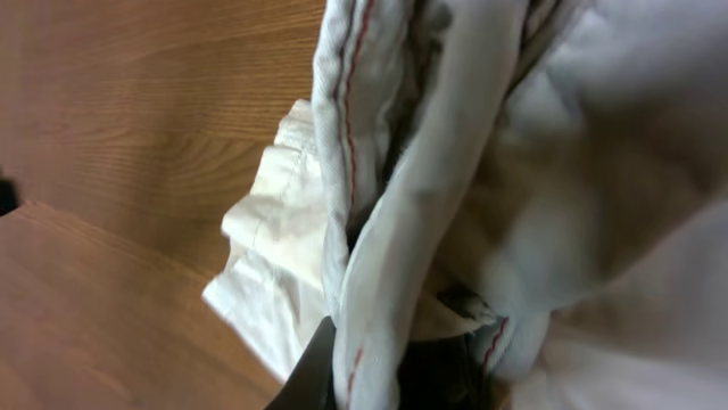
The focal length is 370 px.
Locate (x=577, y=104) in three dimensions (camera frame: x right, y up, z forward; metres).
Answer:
(0.095, 0.044, 0.161)

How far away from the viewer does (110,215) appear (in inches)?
17.14

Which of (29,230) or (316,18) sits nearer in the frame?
(316,18)

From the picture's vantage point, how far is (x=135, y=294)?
1.312 feet

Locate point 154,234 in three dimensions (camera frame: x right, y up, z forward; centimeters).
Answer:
(-21.6, -3.2, 38.5)

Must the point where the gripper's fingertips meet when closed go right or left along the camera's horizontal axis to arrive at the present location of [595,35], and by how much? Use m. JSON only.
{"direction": "right", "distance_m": 0.102}

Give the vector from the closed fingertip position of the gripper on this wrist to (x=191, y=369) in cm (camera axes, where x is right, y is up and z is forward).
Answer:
(-15.8, -12.0, 24.8)

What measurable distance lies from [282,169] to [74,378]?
458 mm

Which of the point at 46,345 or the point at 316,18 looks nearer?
the point at 316,18

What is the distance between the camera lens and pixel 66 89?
51.9 centimetres

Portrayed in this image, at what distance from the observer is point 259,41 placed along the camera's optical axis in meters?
0.309

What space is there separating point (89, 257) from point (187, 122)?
0.250m

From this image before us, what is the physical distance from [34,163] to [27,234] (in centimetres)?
11.2

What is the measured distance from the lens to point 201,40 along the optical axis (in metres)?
0.353

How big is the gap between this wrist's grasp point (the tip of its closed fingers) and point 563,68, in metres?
0.146

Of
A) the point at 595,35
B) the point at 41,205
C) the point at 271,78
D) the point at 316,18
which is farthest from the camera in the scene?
the point at 41,205

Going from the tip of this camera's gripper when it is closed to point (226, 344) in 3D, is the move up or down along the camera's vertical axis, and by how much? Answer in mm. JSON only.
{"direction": "down", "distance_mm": 87}

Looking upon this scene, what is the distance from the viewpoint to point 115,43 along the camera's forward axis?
17.51 inches

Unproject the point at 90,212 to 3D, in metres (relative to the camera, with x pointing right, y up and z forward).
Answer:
(-0.343, -0.011, 0.465)

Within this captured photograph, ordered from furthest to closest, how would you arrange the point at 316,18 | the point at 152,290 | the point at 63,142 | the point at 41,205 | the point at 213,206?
the point at 41,205 > the point at 63,142 > the point at 152,290 > the point at 213,206 > the point at 316,18

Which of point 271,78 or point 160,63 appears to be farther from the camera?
point 160,63

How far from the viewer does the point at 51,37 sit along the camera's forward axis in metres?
0.554

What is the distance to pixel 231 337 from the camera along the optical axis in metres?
0.315

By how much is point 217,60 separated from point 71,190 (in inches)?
12.94

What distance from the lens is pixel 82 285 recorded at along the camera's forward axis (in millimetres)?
470

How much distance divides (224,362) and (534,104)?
0.309 m

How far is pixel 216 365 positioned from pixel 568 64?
340mm
